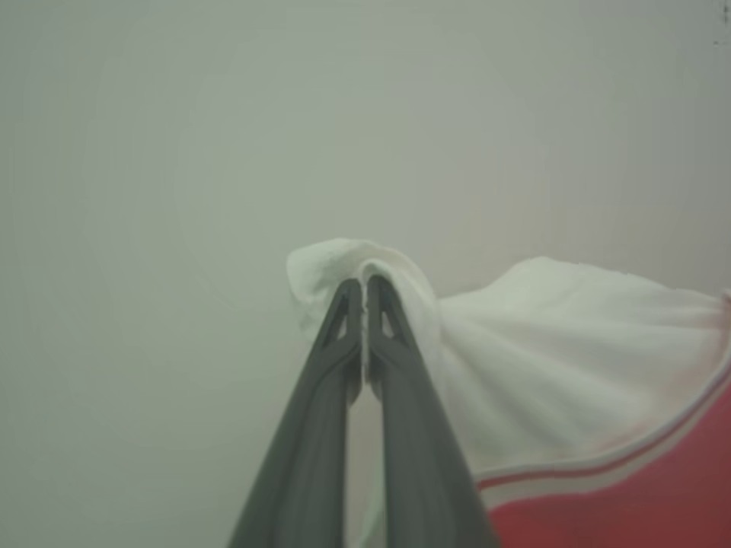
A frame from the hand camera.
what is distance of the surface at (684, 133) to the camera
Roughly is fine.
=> The depth is 24 centimeters.
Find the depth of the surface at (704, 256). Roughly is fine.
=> Looks like 23 centimeters.
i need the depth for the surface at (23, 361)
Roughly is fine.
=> I'd estimate 26 centimeters.
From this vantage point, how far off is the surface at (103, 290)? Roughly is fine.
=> The depth is 25 centimeters.
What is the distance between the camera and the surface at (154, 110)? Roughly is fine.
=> 25 centimeters, roughly.
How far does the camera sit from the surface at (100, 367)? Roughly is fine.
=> The depth is 26 centimeters.
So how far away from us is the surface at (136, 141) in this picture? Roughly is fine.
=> About 25 centimeters.
